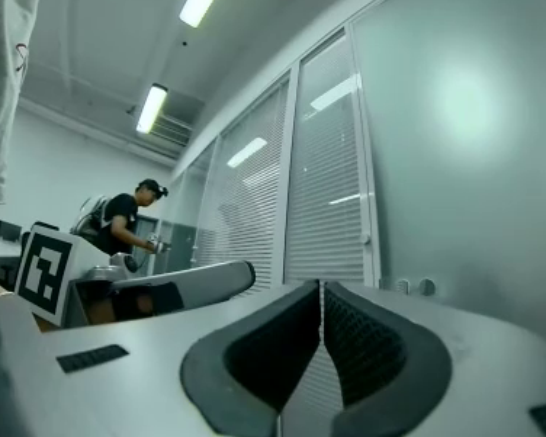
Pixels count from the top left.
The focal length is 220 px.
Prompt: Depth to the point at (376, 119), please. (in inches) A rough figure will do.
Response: Approximately 25 in.

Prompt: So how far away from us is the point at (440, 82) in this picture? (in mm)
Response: Approximately 454 mm.

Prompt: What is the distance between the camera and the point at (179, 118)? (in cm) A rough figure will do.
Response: Approximately 401 cm.

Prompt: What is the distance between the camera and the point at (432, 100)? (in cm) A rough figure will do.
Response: Approximately 48 cm.

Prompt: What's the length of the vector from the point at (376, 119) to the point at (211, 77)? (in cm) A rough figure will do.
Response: Approximately 324 cm.

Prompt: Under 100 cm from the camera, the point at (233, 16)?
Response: No.

